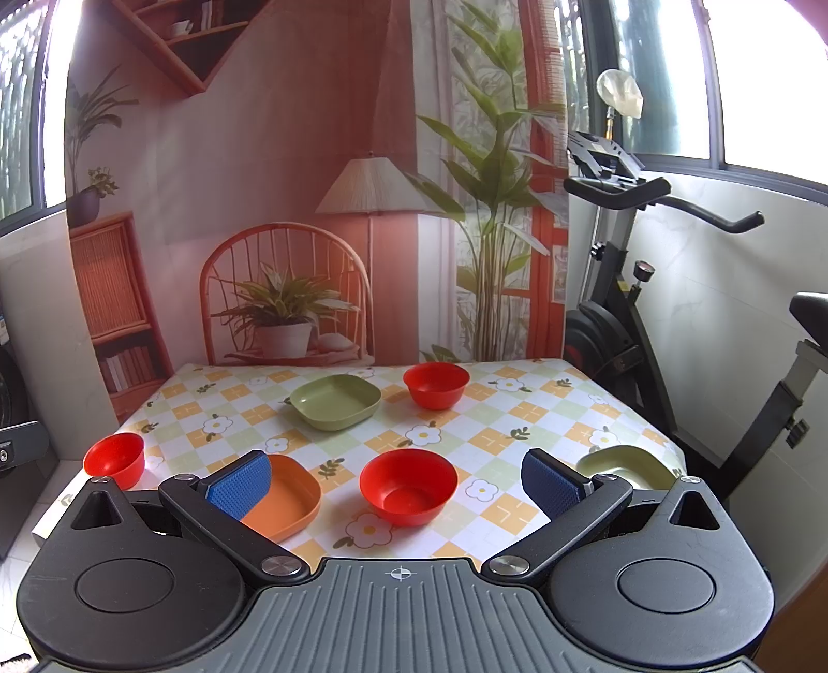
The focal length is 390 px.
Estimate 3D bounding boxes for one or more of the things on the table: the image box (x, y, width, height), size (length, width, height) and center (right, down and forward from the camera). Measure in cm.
1. red bowl: [360, 448, 98, 78], [10.9, 10.2, 4.5], [-0.2, 19.3, 45.4] cm

